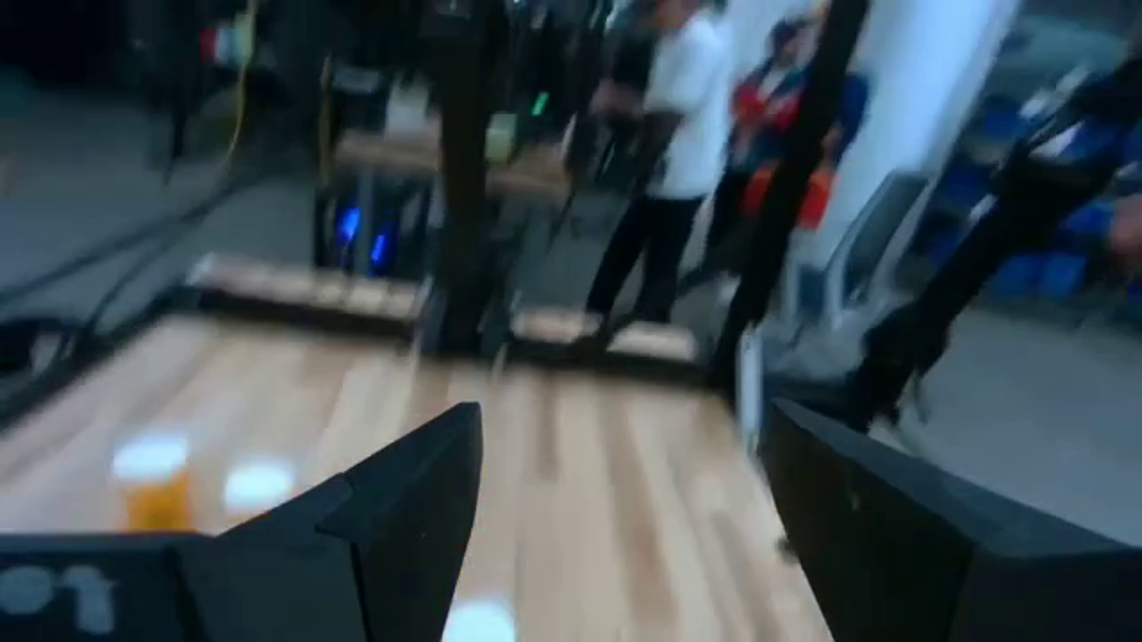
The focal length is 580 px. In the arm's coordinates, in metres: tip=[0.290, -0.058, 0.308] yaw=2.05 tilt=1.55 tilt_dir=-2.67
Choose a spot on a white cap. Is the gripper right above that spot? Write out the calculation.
White cap: pixel (152, 455)
Spot straight below the gripper: below the image
Error right in the image ≈ -0.267 m
Error up in the image ≈ 0.250 m
Image right, in the arm's axes = (cos(yaw), sin(yaw)) = (cos(2.05), sin(2.05)) = (-0.461, 0.887)
Image up, in the arm's axes = (-sin(yaw), cos(yaw)) = (-0.887, -0.461)
Move = error right × image right + error up × image up = -0.267 × (-0.461, 0.887) + 0.250 × (-0.887, -0.461) = (-0.099, -0.352) m
Goal = tip + move = (0.290, -0.058) + (-0.099, -0.352) = (0.191, -0.410) m
Distance to move = √((-0.099)² + (-0.352)²) = 0.366 m
Lined up (within 0.02 m)? 0.366 ≥ 0.02, so no
